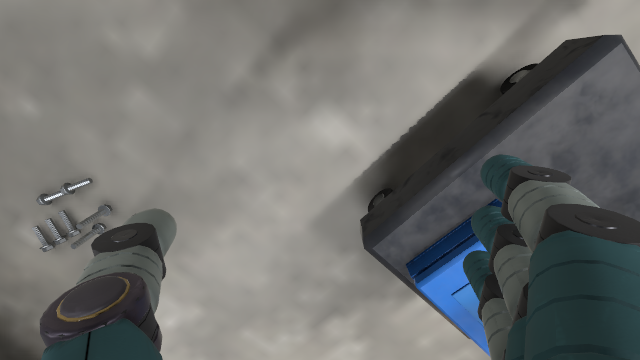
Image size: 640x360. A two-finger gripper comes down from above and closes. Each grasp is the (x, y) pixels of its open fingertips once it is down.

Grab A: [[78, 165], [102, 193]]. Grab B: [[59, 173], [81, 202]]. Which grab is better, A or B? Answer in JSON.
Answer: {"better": "B", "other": "off_balance"}

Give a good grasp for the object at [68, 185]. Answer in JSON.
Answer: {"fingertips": [[52, 181], [87, 196]]}

